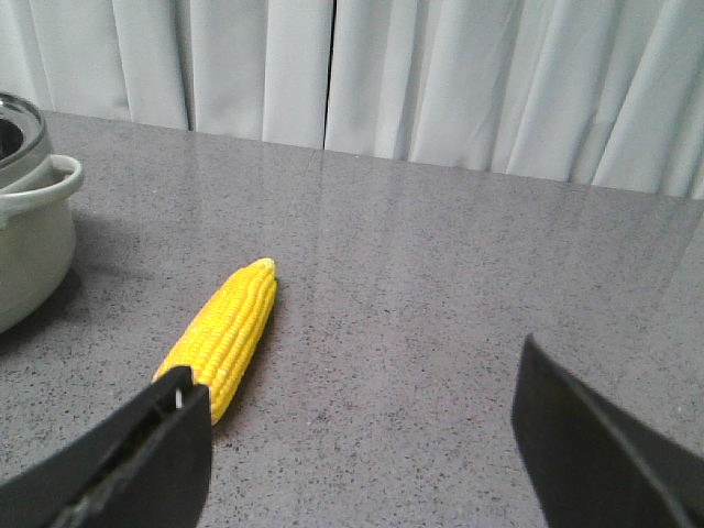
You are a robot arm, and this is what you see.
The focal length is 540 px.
Input: Find the depth of the spot at (353,202). (in cm)
Output: 65.9
Input: Depth estimate for the spot at (283,451), please. (in cm)
Output: 35.0
Input: Give me the depth of the spot at (310,481). (in cm)
Output: 33.4
Input: How much more depth does the spot at (69,336) have than the spot at (314,451), in cm?
Output: 6.7
Input: What is the depth value of the spot at (370,191), in cm?
Output: 69.0
Input: The spot at (314,451) to the spot at (370,191), how far, in cm?
Output: 39.9
Input: How far is the spot at (283,451) located from the spot at (310,481), in cm?
Output: 2.7
